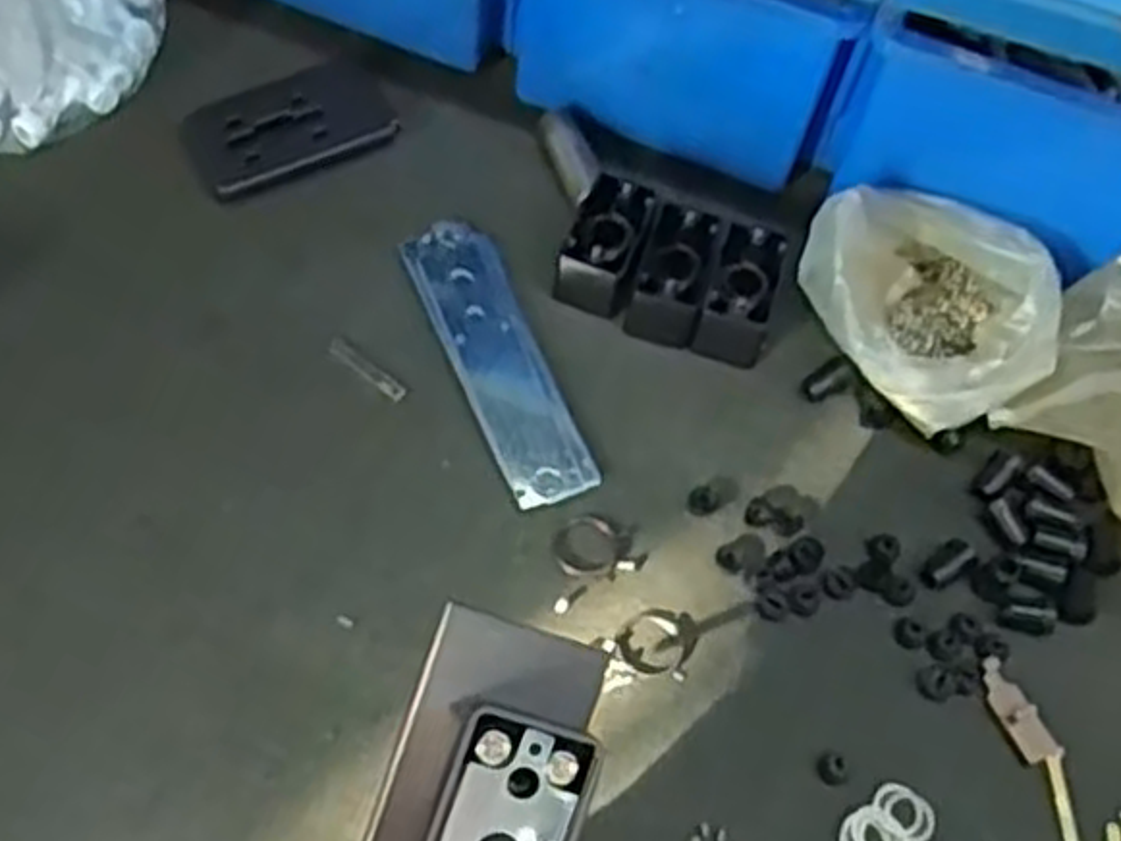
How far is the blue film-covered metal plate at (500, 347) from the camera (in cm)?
53.4
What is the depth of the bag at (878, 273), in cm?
52.3
